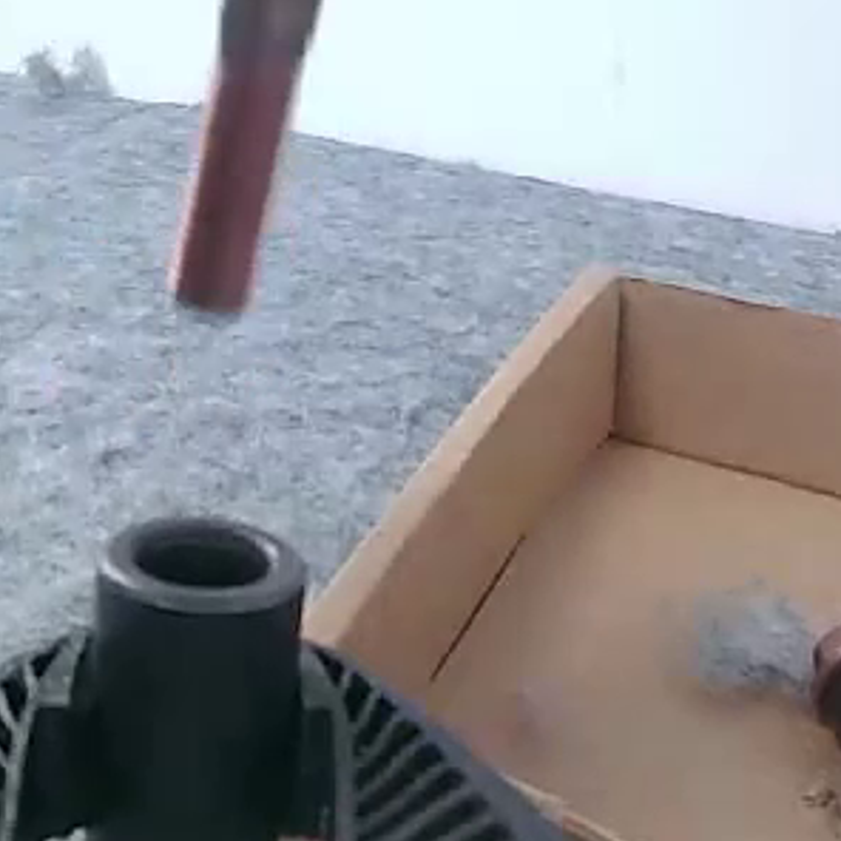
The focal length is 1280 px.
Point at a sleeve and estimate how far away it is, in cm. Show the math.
Position in the image: (194, 686)
Opposite edges: (88, 732), (302, 736)
Size in the image = sqrt((302 - 88)^2 + (736 - 732)^2) = 214 px
Physical size: about 1.9 cm
Distance from the camera = focal length * physical size / size in the image = 1280 * 1.9 / 214 = 11.4 cm
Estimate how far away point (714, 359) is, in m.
0.26
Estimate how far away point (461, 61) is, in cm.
43.2
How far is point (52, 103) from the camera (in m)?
0.47
